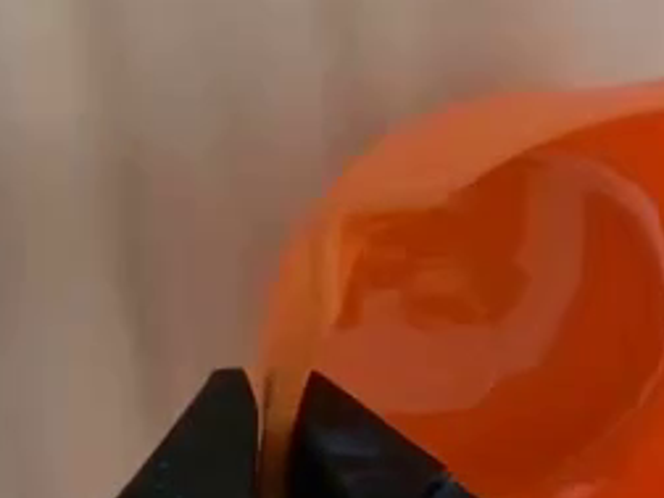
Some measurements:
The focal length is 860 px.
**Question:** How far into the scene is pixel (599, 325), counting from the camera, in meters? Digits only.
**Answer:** 0.143

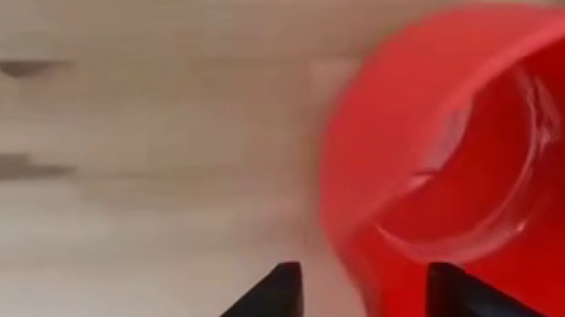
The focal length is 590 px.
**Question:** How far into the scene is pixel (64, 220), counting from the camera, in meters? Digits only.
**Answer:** 0.121

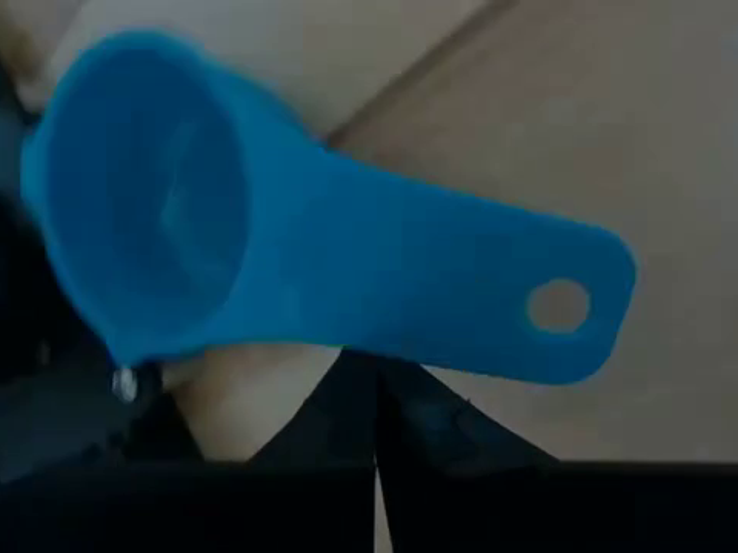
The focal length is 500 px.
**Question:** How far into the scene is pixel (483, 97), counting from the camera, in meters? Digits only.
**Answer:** 0.118

